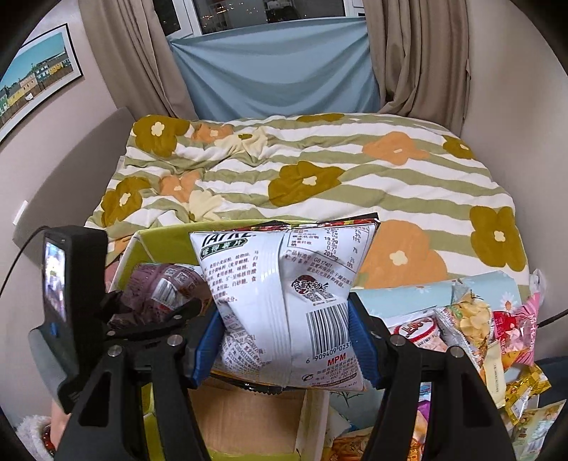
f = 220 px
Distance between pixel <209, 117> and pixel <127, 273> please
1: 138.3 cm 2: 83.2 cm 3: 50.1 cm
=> 1
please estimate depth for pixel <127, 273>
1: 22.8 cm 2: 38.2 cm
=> 1
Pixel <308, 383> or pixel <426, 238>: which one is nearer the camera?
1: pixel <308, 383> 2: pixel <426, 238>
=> 1
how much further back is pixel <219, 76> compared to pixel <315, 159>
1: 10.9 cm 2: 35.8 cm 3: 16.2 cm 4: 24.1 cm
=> 4
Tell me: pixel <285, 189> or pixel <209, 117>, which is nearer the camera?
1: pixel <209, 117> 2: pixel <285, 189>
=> 2
